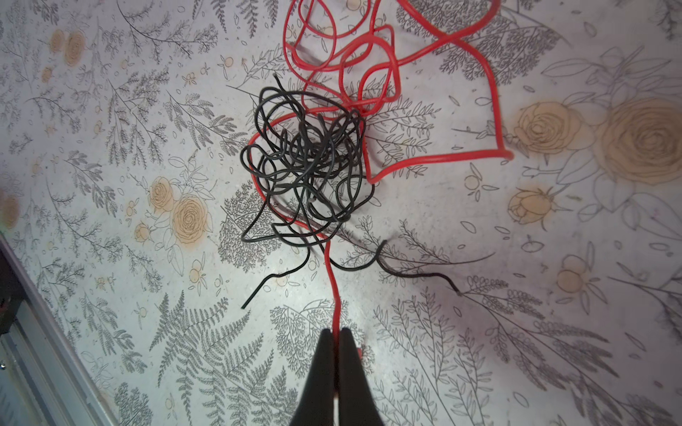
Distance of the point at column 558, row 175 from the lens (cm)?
12
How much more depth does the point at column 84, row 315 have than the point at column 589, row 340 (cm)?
12
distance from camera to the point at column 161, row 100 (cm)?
22
